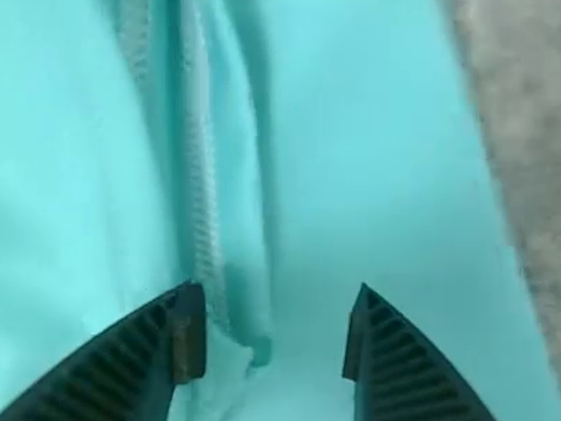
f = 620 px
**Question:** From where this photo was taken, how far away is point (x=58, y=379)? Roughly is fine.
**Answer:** Approx. 0.10 m.

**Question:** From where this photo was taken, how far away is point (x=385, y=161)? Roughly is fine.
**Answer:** Approx. 0.15 m.

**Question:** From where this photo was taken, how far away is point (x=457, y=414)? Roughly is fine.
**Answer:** Approx. 0.10 m.

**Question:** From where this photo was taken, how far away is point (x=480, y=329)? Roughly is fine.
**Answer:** Approx. 0.15 m.

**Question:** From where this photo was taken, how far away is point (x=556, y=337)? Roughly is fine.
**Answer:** Approx. 0.17 m.

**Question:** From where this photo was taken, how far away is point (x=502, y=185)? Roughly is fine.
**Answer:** Approx. 0.15 m.

